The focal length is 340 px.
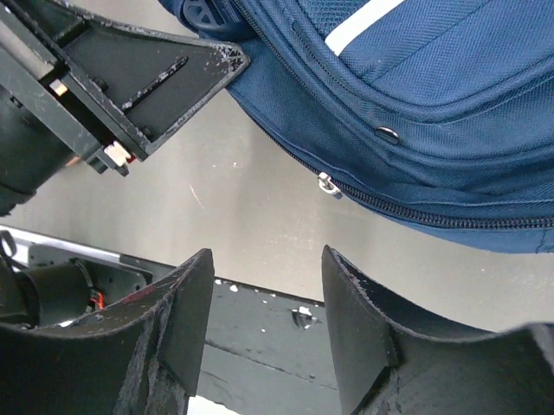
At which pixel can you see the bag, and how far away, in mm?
[433,104], 144 mm

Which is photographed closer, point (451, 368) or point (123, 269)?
point (451, 368)

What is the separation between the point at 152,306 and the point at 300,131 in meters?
0.135

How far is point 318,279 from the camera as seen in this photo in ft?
0.871

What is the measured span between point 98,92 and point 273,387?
25.1 centimetres

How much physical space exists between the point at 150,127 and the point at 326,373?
8.51 inches

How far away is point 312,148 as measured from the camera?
190mm

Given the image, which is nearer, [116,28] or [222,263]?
[116,28]

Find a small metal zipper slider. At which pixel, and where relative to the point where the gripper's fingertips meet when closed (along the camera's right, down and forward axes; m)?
(327, 182), offset (0.031, -0.035, 0.031)

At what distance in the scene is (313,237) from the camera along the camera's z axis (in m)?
0.266

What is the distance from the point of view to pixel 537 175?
0.470 feet

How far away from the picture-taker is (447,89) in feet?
0.460

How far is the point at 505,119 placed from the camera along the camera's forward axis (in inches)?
5.56

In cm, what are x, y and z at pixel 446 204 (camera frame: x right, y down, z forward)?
(8.0, -0.3, 15.9)

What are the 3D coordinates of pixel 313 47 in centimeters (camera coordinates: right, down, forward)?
(1.7, -7.8, 16.0)

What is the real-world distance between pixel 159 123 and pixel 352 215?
14.8cm

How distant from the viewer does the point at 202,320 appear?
0.121m

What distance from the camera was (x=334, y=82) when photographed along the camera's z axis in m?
0.164

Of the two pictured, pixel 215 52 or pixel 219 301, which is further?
pixel 219 301
